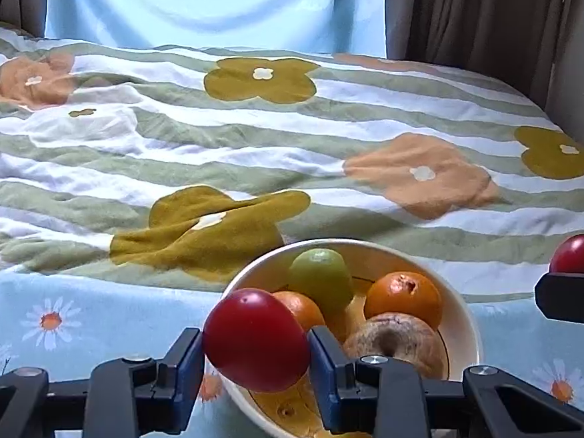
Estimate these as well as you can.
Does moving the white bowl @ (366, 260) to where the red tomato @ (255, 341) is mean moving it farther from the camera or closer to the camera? closer
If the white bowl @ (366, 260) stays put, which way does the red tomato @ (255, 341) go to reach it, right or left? right
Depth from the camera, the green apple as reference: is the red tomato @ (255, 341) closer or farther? closer
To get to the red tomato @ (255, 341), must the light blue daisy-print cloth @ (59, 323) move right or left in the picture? right
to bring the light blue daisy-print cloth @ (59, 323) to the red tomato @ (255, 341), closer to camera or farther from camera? closer
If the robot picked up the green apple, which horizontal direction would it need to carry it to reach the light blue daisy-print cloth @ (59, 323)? left
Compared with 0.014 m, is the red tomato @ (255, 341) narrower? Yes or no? No.
